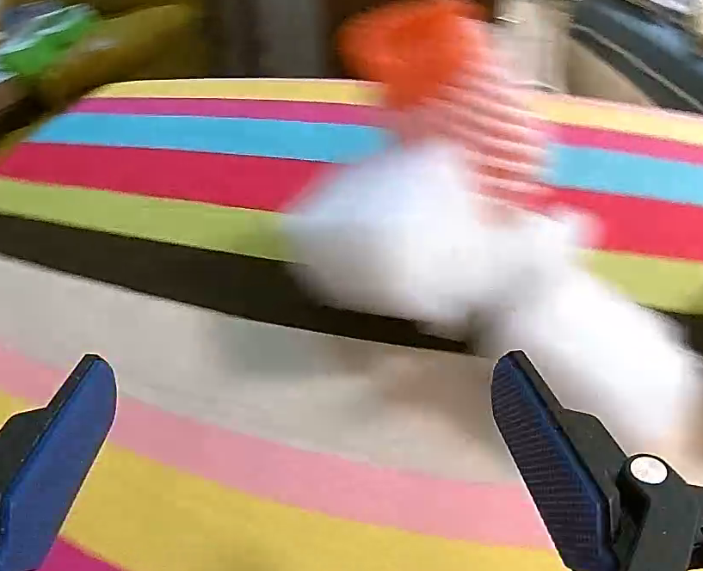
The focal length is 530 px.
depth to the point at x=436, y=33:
214 millimetres
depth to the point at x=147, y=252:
296 millimetres
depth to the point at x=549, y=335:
190 millimetres
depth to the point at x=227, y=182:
352 millimetres
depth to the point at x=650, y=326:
192 millimetres
